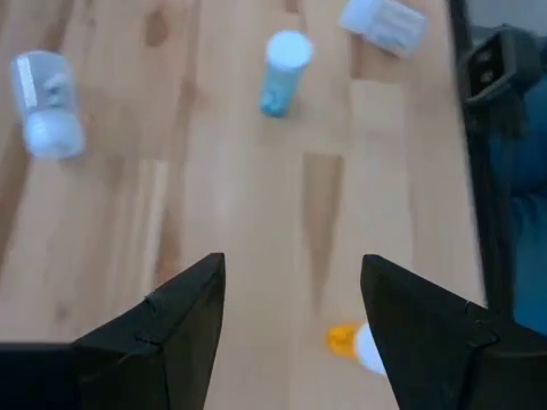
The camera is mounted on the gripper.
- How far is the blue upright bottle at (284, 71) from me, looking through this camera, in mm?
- 228 mm
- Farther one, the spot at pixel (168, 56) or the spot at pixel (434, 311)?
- the spot at pixel (168, 56)
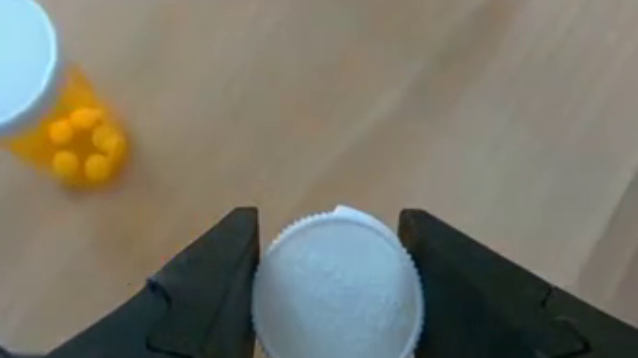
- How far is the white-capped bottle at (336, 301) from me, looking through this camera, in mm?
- 89 mm
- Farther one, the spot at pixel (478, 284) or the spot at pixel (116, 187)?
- the spot at pixel (116, 187)
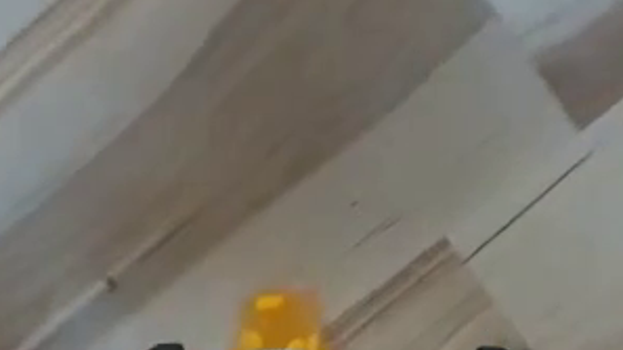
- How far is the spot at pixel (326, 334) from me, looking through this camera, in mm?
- 169 mm
